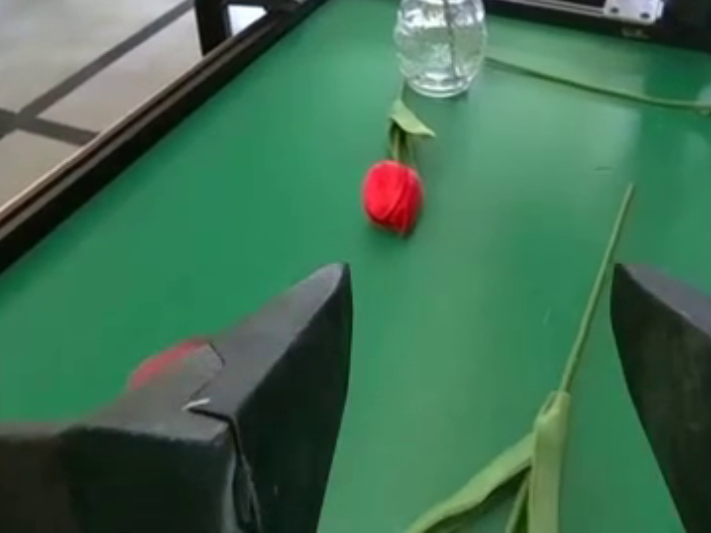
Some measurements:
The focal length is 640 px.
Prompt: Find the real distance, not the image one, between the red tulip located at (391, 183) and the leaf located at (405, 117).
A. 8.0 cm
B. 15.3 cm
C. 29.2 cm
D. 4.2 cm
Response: A

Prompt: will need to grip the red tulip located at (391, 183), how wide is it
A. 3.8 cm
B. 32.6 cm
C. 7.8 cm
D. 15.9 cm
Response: A

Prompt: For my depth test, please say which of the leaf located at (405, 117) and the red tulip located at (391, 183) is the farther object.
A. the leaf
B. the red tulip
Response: A

